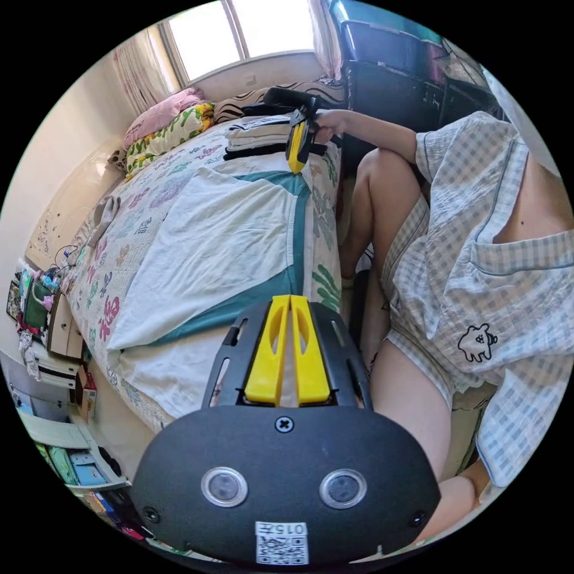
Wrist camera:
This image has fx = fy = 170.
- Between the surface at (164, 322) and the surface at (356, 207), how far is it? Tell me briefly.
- About 58.8 cm.
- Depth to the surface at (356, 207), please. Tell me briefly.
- Close to 48.4 cm.
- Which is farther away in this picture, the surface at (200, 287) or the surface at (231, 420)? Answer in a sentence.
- The surface at (200, 287) is the more distant one.
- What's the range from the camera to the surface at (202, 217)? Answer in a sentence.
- I'd say 28.4 cm.
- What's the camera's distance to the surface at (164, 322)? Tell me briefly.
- Depth: 20.8 cm.
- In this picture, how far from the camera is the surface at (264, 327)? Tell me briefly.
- Approximately 9.5 cm.
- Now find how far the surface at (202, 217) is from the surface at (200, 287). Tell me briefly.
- 16.4 cm
